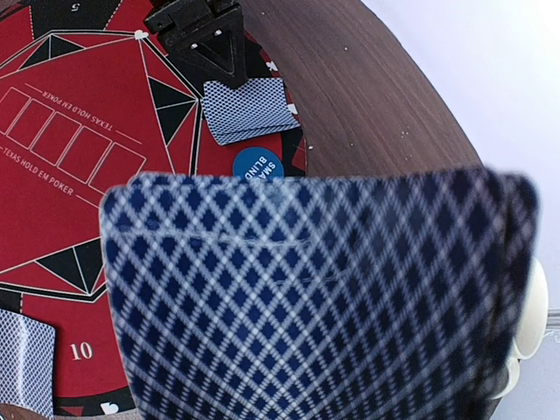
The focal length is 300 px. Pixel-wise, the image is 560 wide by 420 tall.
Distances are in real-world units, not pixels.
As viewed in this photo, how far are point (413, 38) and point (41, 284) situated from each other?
583 millimetres

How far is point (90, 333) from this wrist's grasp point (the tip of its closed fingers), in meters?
0.189

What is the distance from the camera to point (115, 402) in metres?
0.179

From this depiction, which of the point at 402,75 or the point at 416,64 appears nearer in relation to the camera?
the point at 402,75

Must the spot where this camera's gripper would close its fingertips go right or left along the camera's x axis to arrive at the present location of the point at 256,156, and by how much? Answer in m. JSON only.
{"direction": "left", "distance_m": 0.027}

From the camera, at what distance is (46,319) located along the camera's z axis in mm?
176

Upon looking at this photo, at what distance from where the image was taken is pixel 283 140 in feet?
0.946

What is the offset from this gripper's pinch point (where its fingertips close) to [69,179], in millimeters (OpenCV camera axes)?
(-185, -78, 117)

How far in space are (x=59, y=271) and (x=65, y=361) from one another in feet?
0.246

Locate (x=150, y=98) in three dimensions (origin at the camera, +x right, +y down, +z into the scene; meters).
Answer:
(-0.128, -0.104, 0.251)

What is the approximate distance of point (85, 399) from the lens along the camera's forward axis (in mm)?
170

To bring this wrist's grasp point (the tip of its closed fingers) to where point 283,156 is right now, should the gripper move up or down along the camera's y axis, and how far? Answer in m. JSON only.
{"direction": "up", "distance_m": 0.104}

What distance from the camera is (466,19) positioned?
0.322 m

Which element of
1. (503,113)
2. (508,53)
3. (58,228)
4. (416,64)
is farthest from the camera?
(416,64)

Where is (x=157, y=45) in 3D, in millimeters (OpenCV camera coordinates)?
(-136, -174, 266)

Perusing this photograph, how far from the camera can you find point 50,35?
22.2cm

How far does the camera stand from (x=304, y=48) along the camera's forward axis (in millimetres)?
339

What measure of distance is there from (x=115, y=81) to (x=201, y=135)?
0.107m

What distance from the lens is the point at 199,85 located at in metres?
0.273

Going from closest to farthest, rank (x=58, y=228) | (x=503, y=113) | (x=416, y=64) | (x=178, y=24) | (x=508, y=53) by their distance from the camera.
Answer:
1. (x=178, y=24)
2. (x=58, y=228)
3. (x=508, y=53)
4. (x=503, y=113)
5. (x=416, y=64)

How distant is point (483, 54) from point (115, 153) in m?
0.493

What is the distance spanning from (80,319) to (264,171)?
207mm

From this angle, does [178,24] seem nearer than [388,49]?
Yes

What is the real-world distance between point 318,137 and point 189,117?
13.6cm

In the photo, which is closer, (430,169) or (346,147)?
(346,147)

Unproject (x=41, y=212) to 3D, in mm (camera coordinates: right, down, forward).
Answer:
(-205, 4, 194)

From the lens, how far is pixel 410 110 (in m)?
0.381
